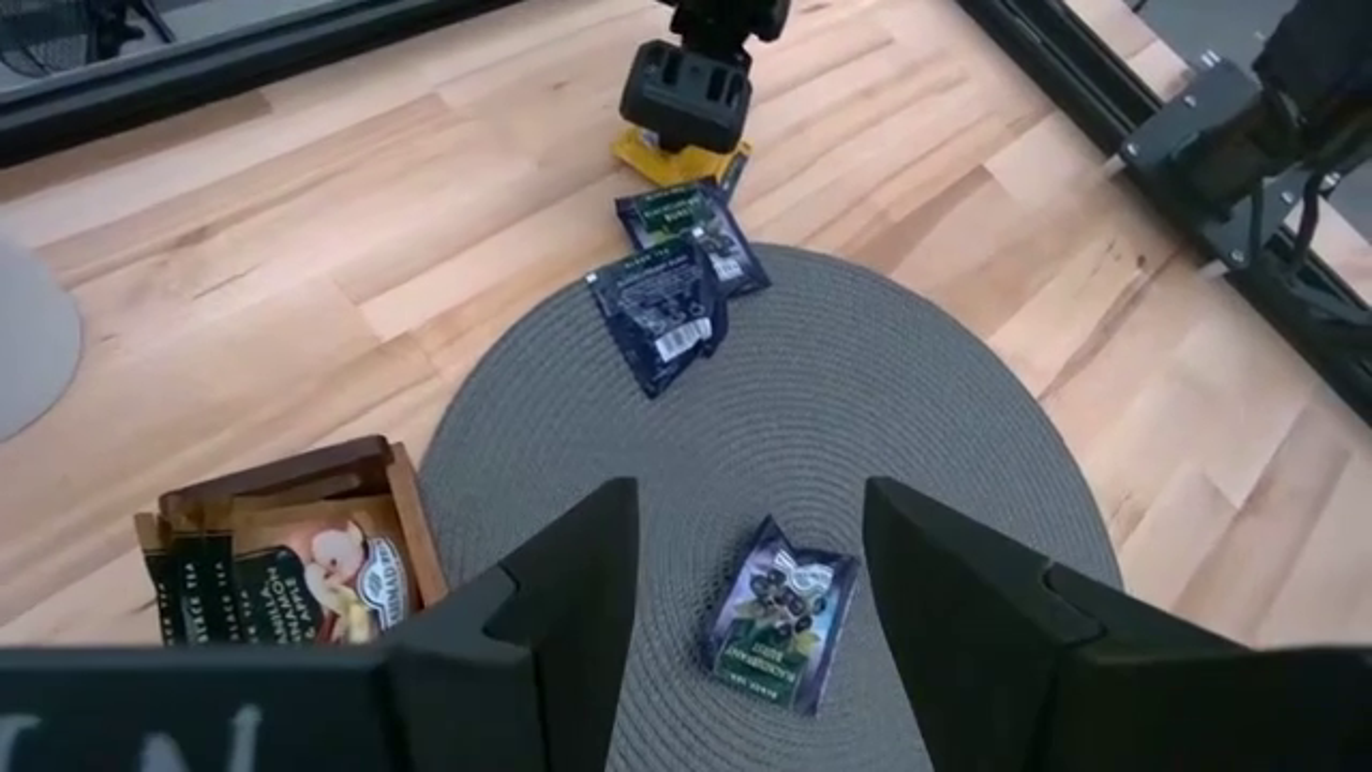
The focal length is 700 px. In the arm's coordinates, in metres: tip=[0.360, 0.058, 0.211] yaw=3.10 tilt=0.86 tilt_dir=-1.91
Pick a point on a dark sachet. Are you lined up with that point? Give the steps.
Dark sachet: pixel (774, 633)
Spot straight below the gripper: (554, 655)
Offset right in the image ~ 0.096 m
Offset up in the image ~ 0.011 m
Image right, in the arm's axes = (cos(yaw), sin(yaw)) = (cos(3.10), sin(3.10)) = (-0.999, 0.042)
Image up, in the arm's axes = (-sin(yaw), cos(yaw)) = (-0.042, -0.999)
Move = offset right * image right + offset up * image up = 0.096 * (-0.999, 0.042) + 0.011 * (-0.042, -0.999) = (-0.096, -0.007) m
Target = tip + move = (0.360, 0.058) + (-0.096, -0.007) = (0.264, 0.051) m
Length of the move = sqrt((-0.096)**2 + (-0.007)**2) = 0.096 m
Lined up (within 0.02 m)? 0.096 >= 0.02, so no
